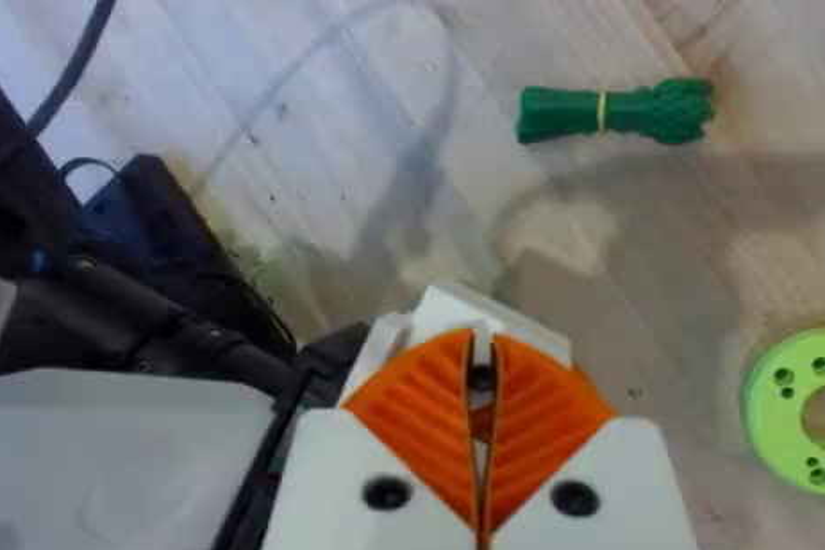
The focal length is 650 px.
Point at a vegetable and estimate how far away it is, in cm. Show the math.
Position in the image: (615, 111)
Opposite edges: (516, 111), (713, 111)
Apparent span = 713 - 516 = 197 px
Actual span ≈ 9.6 cm
Depth = focal length * actual span / apparent span = 650 * 9.6 / 197 = 31.7 cm
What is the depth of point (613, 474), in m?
0.12
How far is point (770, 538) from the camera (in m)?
0.37
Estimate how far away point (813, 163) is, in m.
0.33
